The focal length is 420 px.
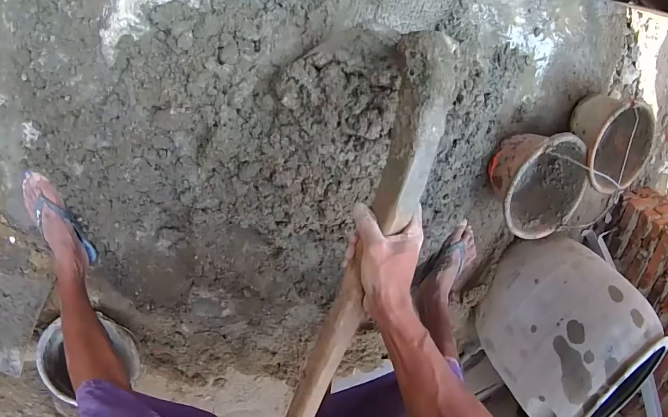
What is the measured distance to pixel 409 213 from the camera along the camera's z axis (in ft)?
1.586

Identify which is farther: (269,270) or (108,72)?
(269,270)

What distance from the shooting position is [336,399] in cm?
68.8

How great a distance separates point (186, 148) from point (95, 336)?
37.5cm

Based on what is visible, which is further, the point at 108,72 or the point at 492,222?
the point at 492,222

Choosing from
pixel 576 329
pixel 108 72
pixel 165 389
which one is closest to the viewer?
pixel 108 72

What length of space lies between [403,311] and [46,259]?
2.504 ft

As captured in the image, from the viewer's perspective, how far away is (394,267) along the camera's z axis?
46.6 centimetres

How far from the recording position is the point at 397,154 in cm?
47.9

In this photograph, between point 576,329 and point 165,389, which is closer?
point 576,329

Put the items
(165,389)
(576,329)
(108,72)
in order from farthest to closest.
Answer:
(165,389)
(576,329)
(108,72)

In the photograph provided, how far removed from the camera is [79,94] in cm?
57.3

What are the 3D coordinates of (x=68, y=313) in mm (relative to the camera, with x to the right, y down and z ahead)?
(-463, 210, 620)

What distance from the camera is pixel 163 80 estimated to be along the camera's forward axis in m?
0.598

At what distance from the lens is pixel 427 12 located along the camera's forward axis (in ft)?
2.321

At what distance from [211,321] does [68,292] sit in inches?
15.85

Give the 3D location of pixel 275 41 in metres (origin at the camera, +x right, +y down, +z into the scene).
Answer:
(-0.087, -0.261, 0.607)

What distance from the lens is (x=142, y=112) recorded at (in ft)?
2.017

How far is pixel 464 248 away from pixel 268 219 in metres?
0.498

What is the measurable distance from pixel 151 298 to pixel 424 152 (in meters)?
0.728

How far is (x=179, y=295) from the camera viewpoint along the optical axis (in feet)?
3.013

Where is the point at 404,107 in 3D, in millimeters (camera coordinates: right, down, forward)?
(86, -118, 481)

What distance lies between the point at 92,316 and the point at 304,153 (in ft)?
1.632
